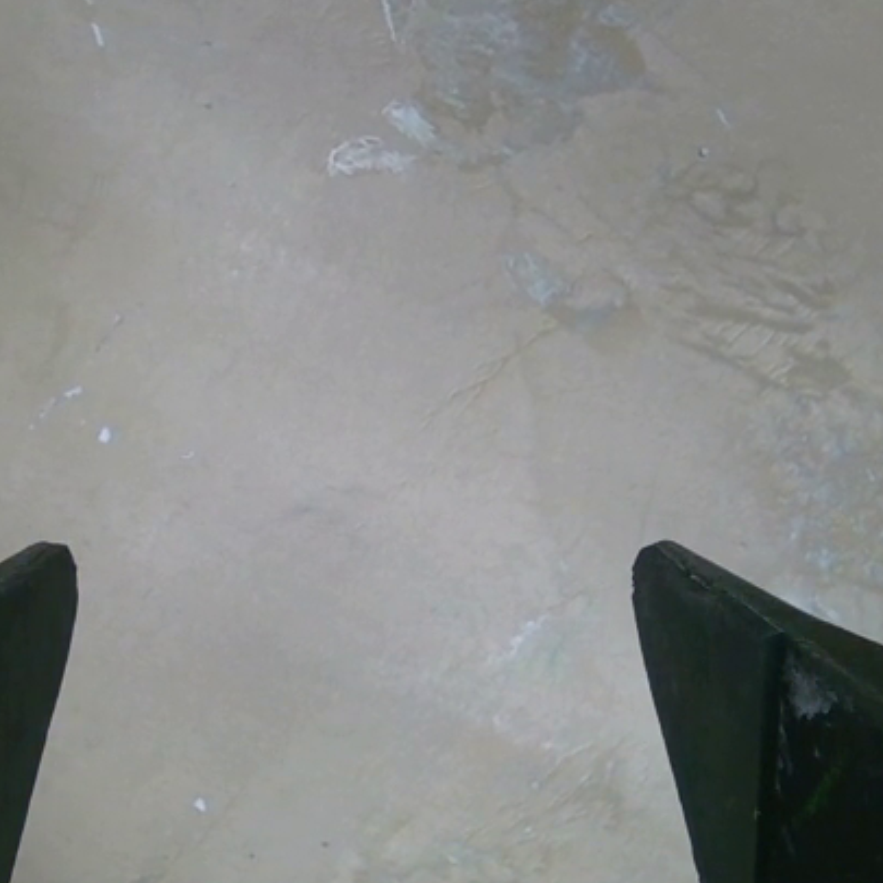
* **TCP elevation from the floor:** 0.213 metres.
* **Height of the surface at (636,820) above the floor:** 0.000 metres.
